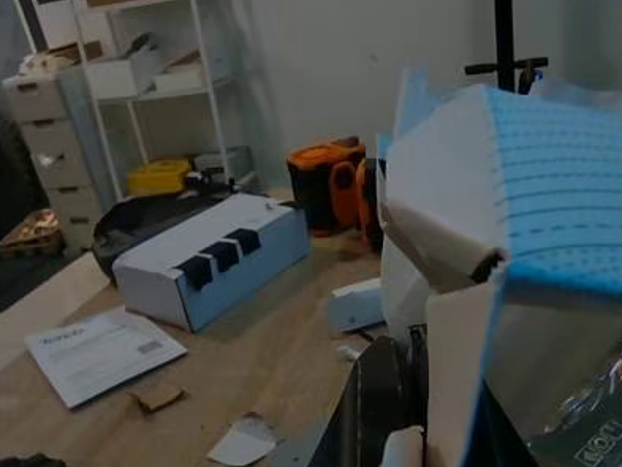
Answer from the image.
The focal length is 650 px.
**From the camera, how far is point (355, 314)?**
About 507 millimeters.

**From the camera, how far is point (493, 303)?**
About 59 millimeters.

**From the camera, how far is point (339, 198)?**
About 694 millimeters.

**From the camera, how far is point (311, 287)?**
About 601 millimeters.

**From the camera, how far is point (361, 409)?**
About 81 millimeters.

**From the camera, how far is point (174, 458)?**
About 411 millimeters.

